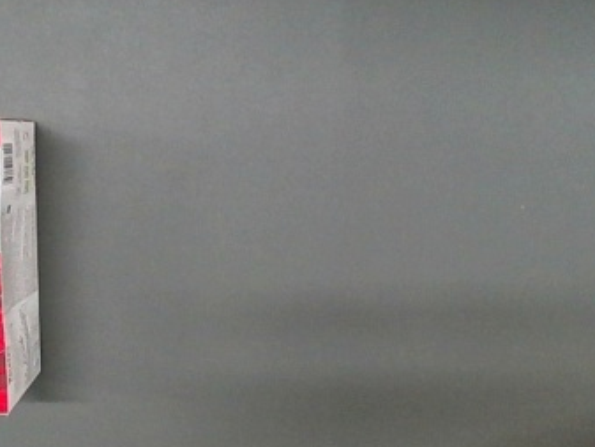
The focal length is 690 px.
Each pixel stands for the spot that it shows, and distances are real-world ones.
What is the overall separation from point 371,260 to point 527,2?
0.723ft

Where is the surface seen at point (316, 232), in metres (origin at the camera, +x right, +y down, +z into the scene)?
(0.014, 0.008, 0.545)

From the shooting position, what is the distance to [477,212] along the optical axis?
55.9 cm

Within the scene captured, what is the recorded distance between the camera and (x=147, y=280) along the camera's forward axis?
1.742 ft

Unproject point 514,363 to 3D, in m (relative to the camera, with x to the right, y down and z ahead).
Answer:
(0.175, 0.115, 0.582)

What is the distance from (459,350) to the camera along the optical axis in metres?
0.574

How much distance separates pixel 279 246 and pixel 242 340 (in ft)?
0.268

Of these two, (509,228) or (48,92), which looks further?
(509,228)

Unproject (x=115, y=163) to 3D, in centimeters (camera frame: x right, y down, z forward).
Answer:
(-13.9, -4.6, 51.4)

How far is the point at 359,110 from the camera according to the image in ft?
1.759

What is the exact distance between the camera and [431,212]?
555 millimetres

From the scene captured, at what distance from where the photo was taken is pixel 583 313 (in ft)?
1.916

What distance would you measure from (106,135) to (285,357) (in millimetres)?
226

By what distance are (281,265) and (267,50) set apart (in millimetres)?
164

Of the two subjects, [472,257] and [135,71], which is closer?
[135,71]

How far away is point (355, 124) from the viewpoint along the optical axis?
53.7 cm

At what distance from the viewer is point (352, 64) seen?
530mm

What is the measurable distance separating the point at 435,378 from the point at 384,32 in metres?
0.277

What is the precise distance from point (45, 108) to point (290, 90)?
18.5 centimetres

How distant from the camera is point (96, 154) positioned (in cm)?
51.1
